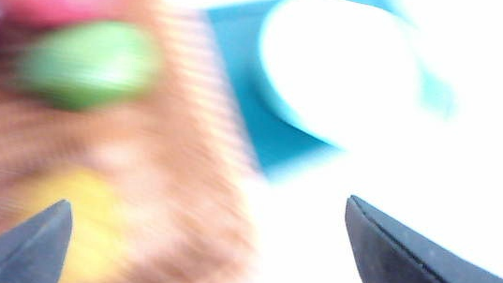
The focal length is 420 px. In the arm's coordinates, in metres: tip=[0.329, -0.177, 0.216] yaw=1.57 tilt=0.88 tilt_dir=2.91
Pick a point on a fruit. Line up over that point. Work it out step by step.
Fruit: at (81, 67)
Where the gripper would land: (141, 278)
Offset right in the image: about -0.051 m
Offset up in the image: about 0.117 m
Image right, in the arm's axes = (cos(yaw), sin(yaw)) = (cos(1.57), sin(1.57)) = (0.001, 1.000)
Image up, in the arm's axes = (-sin(yaw), cos(yaw)) = (-1.000, 0.001)
Move = offset right * image right + offset up * image up = -0.051 * (0.001, 1.000) + 0.117 * (-1.000, 0.001) = (-0.117, -0.051) m
New position = tip + move = (0.329, -0.177) + (-0.117, -0.051) = (0.212, -0.228) m
Length of the move = sqrt((-0.117)^2 + (-0.051)^2) = 0.128 m
Lined up already (within 0.02 m)? 0.128 >= 0.02, so no
